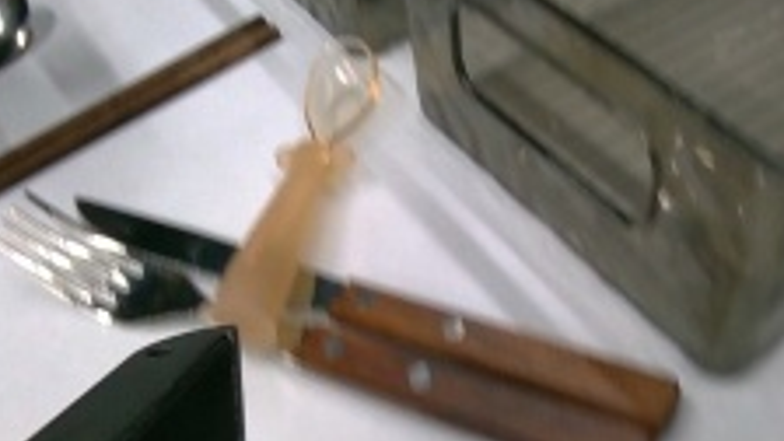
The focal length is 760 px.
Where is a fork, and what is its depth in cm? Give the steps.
Pixel: (124, 285)
Edge pixels: (77, 305), (109, 239)
Size in the image = sqrt((109 - 77)^2 + (305 - 239)^2) = 73 px
True size: about 2.4 cm
Depth = focal length * true size / size in the image = 760 * 2.4 / 73 = 25.0 cm
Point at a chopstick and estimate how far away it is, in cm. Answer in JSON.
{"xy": [253, 36], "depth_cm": 30.4}
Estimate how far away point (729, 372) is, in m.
0.203
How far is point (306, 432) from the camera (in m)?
0.203
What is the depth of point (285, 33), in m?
0.313
